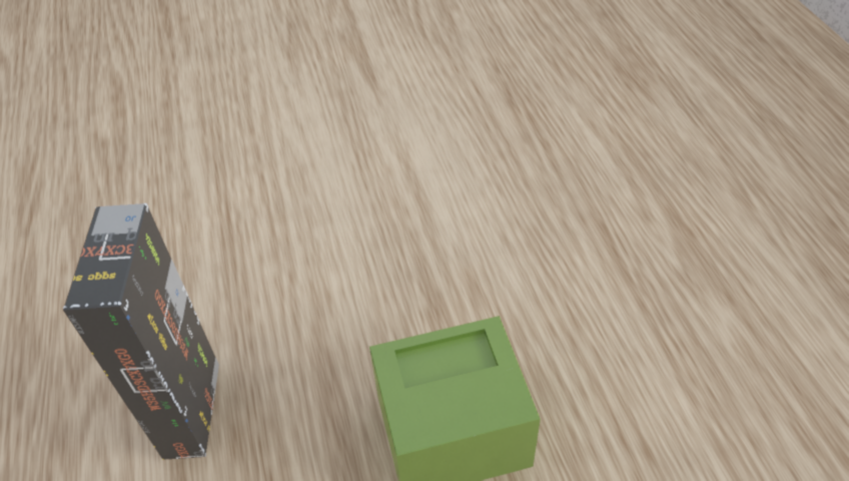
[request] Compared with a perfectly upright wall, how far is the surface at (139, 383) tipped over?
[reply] 0 degrees
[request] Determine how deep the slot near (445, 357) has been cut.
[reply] 4 millimeters
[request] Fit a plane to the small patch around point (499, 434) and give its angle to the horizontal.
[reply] 89 degrees
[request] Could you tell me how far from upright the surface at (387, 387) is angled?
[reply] 90 degrees
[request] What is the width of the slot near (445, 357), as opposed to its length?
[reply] 25 millimeters
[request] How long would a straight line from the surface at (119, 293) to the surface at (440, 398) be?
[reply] 165 millimeters
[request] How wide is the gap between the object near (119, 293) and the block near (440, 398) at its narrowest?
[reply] 99 millimeters
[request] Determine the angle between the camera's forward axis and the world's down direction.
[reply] 41 degrees
